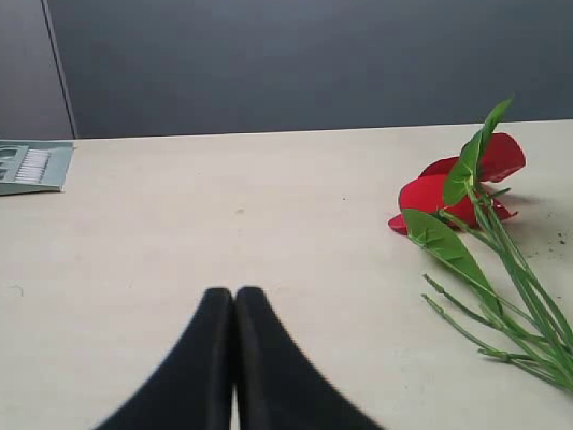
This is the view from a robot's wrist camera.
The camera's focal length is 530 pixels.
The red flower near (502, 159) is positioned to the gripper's right.
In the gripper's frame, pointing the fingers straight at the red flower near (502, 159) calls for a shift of 24.3 cm to the right and 7.2 cm down.
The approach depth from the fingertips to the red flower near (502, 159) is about 35.2 cm.
